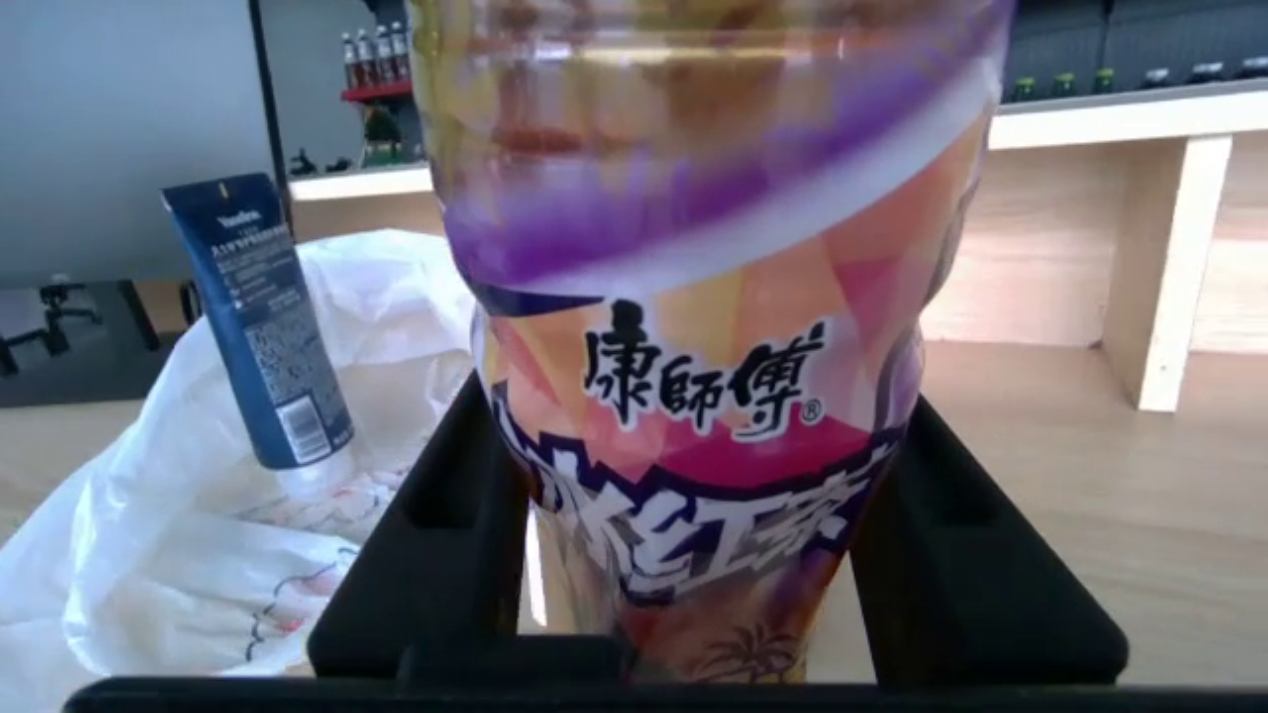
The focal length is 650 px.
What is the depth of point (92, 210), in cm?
66.2
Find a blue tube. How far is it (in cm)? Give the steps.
Position in the image: (226, 210)
Endpoints: (214, 180), (322, 478)
Apparent size = √((322 - 214)² + (478 - 180)²) = 317 px
True size ≈ 18.5 cm
Distance from the camera = focal length · true size / apparent size = 650 · 18.5 / 317 = 37.9 cm
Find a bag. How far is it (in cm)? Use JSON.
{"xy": [173, 567], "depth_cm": 32.7}
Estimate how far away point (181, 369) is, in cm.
39.3
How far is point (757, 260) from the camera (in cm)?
6.3
